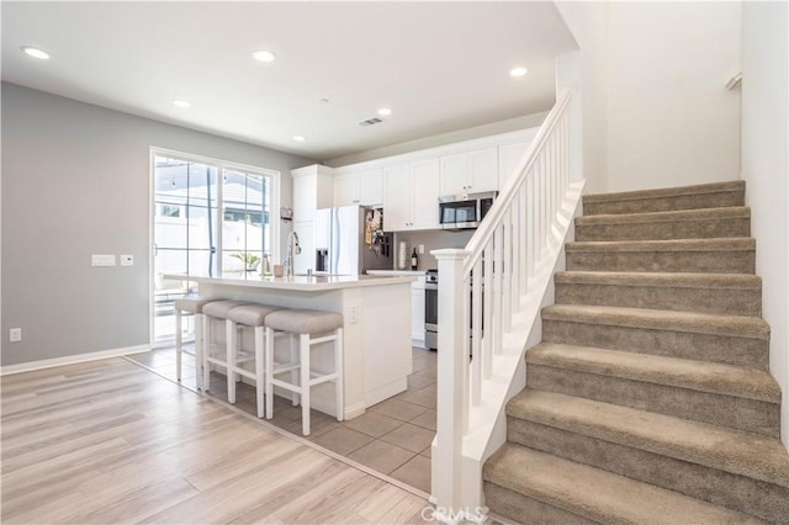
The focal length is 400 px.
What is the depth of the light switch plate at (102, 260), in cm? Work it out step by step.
Edge pixels: (90, 260), (116, 260)
Real size ≈ 26.8 cm
Size in the image = 116 − 90 = 26 px
Distance from the camera = focal length × real size ÷ size in the image = 400 × 26.8 ÷ 26 = 412.3 cm
